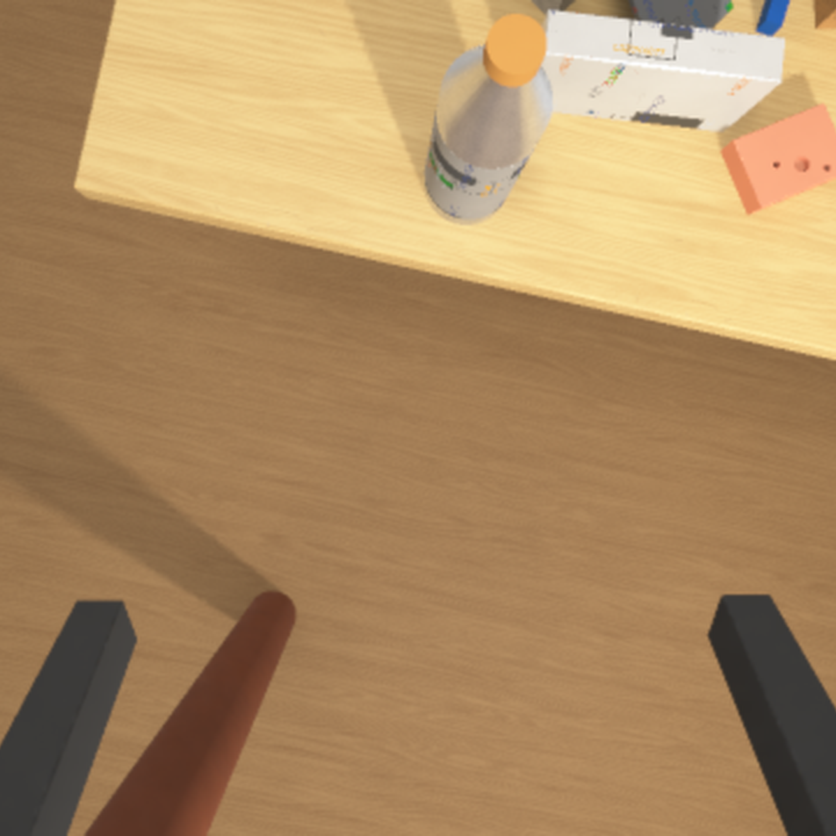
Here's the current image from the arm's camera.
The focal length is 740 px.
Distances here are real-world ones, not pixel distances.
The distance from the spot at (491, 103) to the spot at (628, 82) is 17.1 centimetres.
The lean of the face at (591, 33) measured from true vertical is 90 degrees.
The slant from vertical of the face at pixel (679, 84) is 0 degrees.
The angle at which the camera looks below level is 86 degrees.
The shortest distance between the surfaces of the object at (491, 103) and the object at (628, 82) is 3.7 centimetres.
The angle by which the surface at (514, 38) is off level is 0 degrees.
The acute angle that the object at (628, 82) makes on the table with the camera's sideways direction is 6 degrees.
